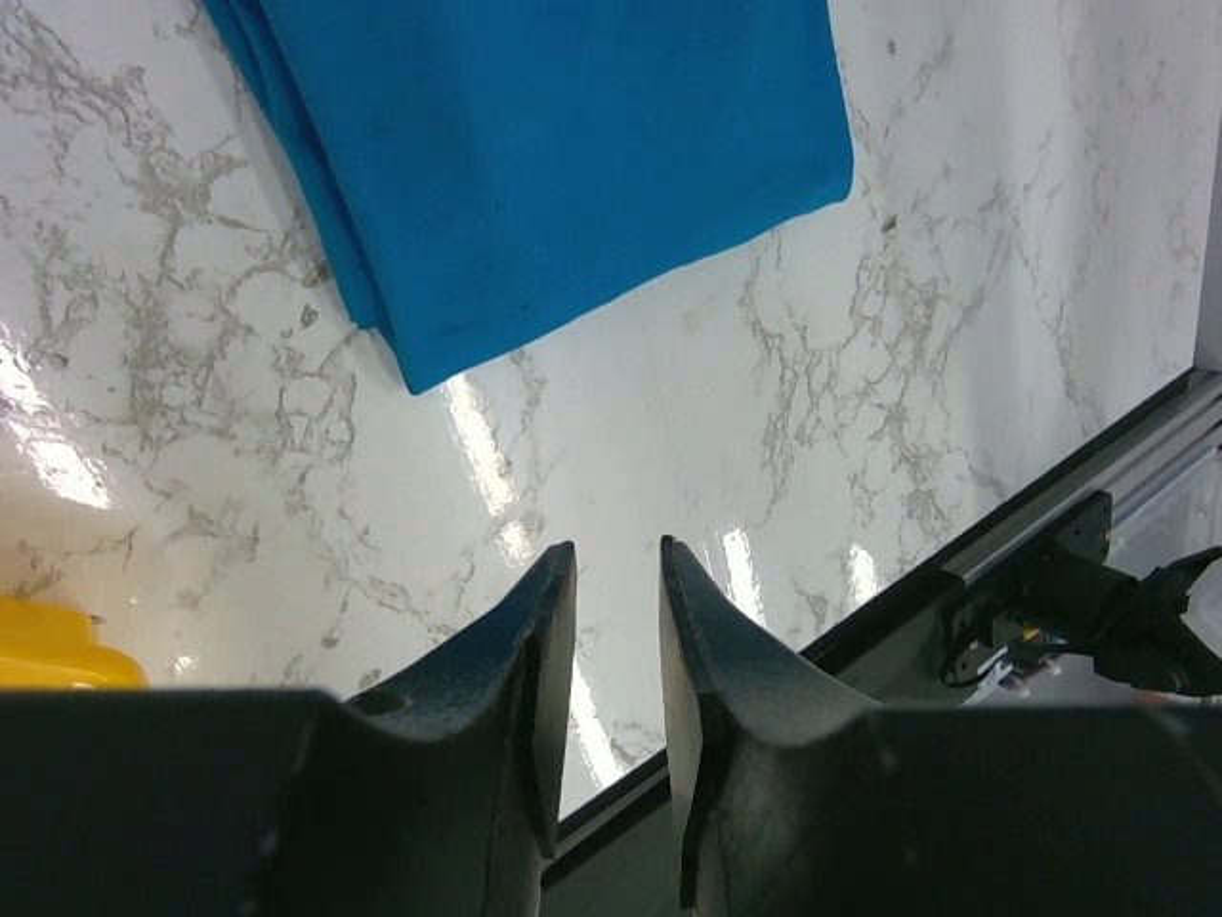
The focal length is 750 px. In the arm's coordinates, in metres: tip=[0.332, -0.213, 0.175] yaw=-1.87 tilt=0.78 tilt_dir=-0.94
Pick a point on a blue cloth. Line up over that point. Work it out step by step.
Blue cloth: at (506, 163)
Spot straight below the gripper: (398, 410)
Gap right in the image ~ 0.038 m
Gap up in the image ~ 0.087 m
Image right, in the arm's axes = (cos(yaw), sin(yaw)) = (cos(-1.87), sin(-1.87)) = (-0.295, -0.956)
Image up, in the arm's axes = (-sin(yaw), cos(yaw)) = (0.956, -0.295)
Move = gap right * image right + gap up * image up = 0.038 * (-0.295, -0.956) + 0.087 * (0.956, -0.295) = (0.072, -0.062) m
New position = tip + move = (0.332, -0.213) + (0.072, -0.062) = (0.404, -0.275) m
Distance to move = sqrt(0.072**2 + (-0.062)**2) = 0.095 m
Lined up to begin with (within 0.02 m)? 0.095 >= 0.02, so no
